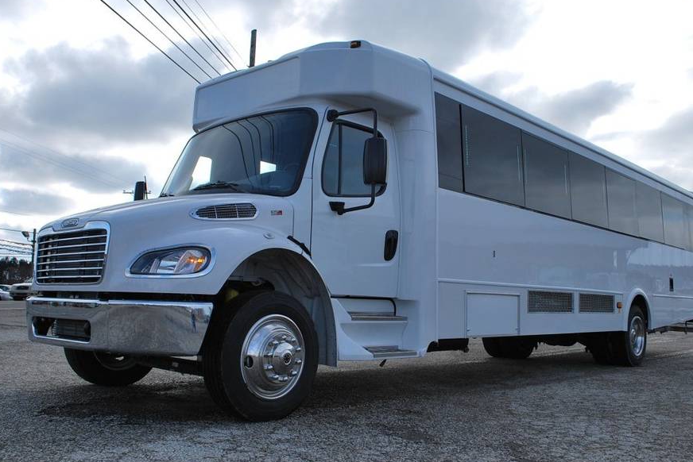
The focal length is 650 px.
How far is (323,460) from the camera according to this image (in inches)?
151

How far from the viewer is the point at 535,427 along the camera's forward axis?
198 inches

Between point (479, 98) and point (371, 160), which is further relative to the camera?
point (479, 98)

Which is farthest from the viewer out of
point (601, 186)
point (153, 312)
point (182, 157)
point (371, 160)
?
point (601, 186)

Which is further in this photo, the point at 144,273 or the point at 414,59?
the point at 414,59

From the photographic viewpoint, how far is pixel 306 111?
221 inches

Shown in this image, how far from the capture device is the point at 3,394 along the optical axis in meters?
5.78

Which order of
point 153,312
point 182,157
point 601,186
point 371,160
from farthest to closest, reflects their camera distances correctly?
1. point 601,186
2. point 182,157
3. point 371,160
4. point 153,312

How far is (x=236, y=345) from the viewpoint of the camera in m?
4.47

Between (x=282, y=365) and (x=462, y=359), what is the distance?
6611 mm

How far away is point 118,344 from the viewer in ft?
14.3

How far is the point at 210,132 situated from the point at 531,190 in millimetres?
3998

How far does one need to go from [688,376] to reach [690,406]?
9.05 ft

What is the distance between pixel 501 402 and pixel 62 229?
166 inches

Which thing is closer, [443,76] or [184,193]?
[184,193]

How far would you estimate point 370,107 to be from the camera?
6034mm

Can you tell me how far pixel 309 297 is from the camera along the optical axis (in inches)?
215

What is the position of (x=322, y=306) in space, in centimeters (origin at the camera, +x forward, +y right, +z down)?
(537, -20, 62)

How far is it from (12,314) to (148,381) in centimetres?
1597

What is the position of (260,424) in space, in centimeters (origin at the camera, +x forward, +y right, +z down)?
(460, -61, 137)

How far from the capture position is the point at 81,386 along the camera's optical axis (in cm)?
633

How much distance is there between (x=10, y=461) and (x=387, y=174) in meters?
3.67

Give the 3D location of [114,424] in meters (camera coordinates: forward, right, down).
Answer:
(4.61, -1.64, 1.37)
